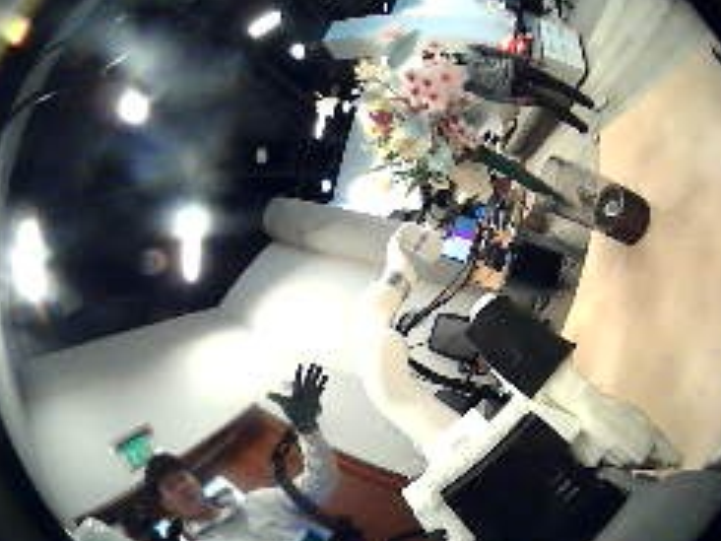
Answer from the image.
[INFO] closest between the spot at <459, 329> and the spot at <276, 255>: the spot at <459, 329>
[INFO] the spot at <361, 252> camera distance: 2.5 m
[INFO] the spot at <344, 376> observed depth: 1.8 m
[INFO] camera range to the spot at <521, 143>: 2.4 m
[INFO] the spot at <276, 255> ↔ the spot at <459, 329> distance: 2.4 m
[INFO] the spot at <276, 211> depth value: 2.7 m
